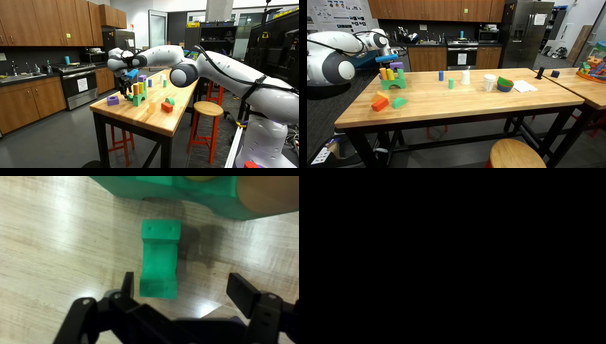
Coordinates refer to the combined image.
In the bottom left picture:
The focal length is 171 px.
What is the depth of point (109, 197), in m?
0.199
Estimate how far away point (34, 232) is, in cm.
21.4
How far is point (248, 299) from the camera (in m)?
0.128
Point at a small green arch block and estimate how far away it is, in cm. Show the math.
Location: (159, 260)
Edges: (157, 297), (161, 220)
Size in pixels = √((161 − 157)² + (297 − 220)²) = 77 px
True size ≈ 7.6 cm
Distance from the camera = focal length × true size / size in pixels = 171 × 7.6 / 77 = 16.9 cm
